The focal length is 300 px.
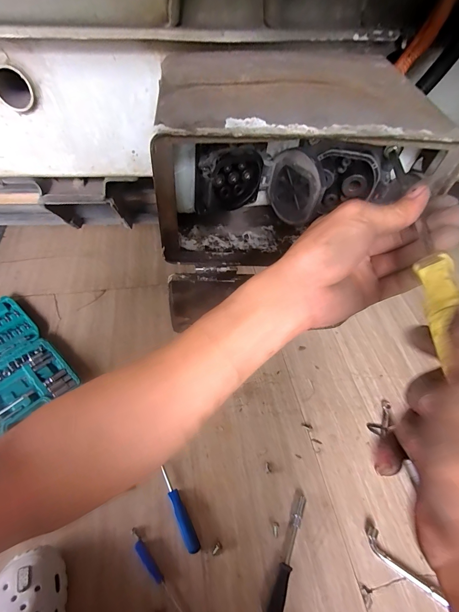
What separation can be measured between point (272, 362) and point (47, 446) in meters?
0.585

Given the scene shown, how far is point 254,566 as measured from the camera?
455 mm

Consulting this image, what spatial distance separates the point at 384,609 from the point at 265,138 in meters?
0.656

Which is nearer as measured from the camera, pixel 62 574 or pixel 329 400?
pixel 62 574

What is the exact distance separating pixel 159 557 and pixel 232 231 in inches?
20.47

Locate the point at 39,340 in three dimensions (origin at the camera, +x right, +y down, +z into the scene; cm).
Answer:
(-45.5, 8.4, 67.8)

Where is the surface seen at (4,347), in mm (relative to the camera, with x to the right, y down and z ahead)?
(-530, 100, 659)

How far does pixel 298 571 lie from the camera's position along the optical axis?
45.1 cm

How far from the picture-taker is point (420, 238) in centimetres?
24.3

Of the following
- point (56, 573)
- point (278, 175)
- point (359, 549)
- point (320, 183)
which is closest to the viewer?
point (320, 183)

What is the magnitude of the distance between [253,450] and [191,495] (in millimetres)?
148

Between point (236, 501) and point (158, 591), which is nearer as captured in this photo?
point (158, 591)

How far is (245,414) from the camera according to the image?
0.636 meters

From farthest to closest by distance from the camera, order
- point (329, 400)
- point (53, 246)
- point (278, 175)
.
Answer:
point (53, 246) > point (329, 400) > point (278, 175)

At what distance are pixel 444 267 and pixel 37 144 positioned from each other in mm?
465

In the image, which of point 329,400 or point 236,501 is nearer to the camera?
point 236,501

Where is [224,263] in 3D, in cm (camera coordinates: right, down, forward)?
(-0.7, -4.2, 32.7)

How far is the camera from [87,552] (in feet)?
1.427

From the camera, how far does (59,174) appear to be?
429 mm

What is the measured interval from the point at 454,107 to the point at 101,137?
48.2 centimetres

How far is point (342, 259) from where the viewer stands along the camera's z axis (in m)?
0.222

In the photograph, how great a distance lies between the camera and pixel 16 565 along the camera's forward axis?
38.7 cm

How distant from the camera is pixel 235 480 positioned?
54.8 cm
